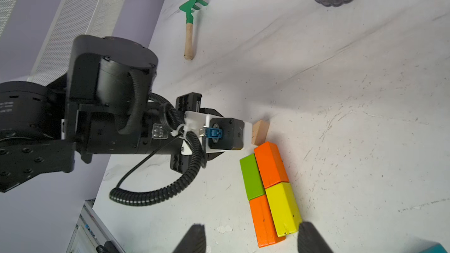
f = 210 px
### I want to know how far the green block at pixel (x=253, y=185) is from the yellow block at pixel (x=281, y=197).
1.9 inches.

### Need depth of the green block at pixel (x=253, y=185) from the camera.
12.7 inches.

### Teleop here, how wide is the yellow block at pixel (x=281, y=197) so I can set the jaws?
1.5 inches.

